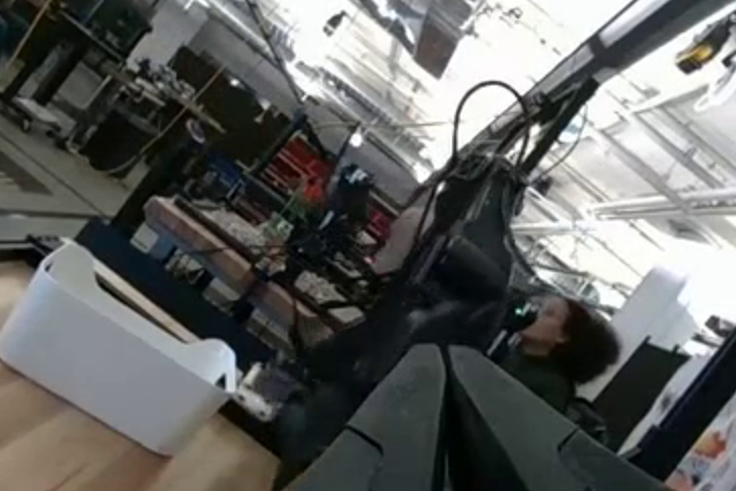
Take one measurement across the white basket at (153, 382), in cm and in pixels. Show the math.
True span ~ 17.7 cm
Opposite edges: (26, 294), (207, 416)
Span in pixels = sqrt((207 - 26)**2 + (416 - 294)**2) = 218 px
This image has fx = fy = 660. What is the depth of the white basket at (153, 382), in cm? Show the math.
Distance from the camera = focal length * true span / span in pixels = 660 * 17.7 / 218 = 53.6 cm
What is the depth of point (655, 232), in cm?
495.2
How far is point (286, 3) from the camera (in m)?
4.984
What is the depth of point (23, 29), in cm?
457.2
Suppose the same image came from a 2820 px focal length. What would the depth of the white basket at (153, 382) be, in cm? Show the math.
Distance from the camera = focal length * true span / span in pixels = 2820 * 17.7 / 218 = 229.0 cm
